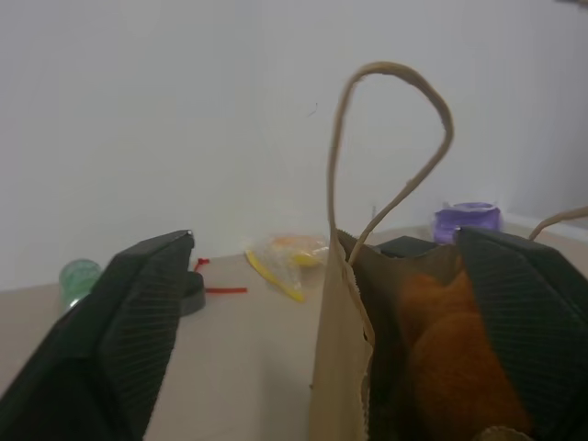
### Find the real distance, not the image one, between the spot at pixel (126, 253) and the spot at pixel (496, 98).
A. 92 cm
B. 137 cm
A

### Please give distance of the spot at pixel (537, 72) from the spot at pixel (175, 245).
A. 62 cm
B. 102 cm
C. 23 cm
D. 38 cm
B

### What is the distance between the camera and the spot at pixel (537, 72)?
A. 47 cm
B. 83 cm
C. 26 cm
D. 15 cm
B

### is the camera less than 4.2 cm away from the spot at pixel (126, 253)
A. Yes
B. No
B

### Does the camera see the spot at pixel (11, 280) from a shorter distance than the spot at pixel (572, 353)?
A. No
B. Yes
A

